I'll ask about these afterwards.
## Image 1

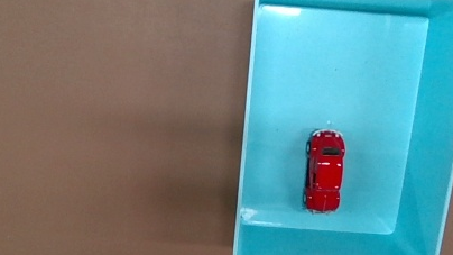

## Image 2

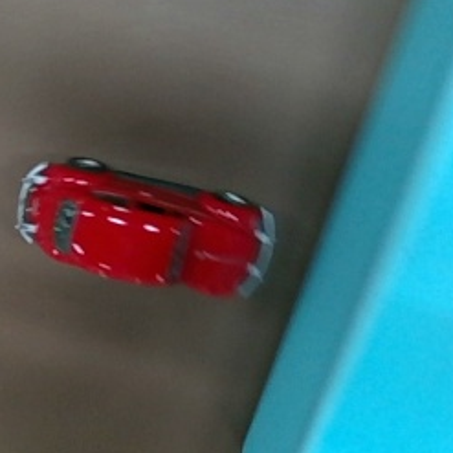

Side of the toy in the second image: left.
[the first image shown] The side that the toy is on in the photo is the right.
